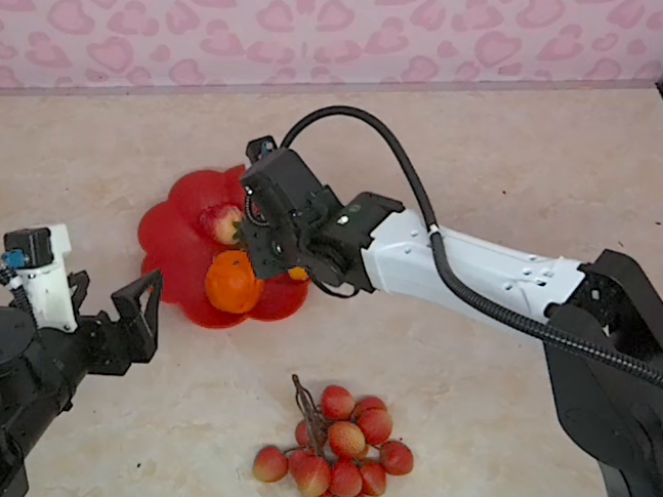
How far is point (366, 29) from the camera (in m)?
1.185
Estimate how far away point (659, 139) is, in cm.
118.5
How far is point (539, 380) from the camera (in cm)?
92.3
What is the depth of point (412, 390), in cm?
91.8
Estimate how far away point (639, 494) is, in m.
0.575
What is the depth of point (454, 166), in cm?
114.1
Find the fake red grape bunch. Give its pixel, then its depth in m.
(342, 455), 0.813 m
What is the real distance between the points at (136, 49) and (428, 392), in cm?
66.9
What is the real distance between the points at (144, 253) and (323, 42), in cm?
44.8
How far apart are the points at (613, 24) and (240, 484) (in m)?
0.869
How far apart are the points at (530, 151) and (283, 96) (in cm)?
39.0
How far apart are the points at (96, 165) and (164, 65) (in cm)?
20.4
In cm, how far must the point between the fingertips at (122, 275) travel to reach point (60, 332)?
11.2
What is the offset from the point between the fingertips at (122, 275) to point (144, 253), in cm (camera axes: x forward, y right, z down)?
24.3, -1.7, 1.0
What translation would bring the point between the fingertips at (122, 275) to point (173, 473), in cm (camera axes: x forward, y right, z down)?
10.6, 3.7, 23.8
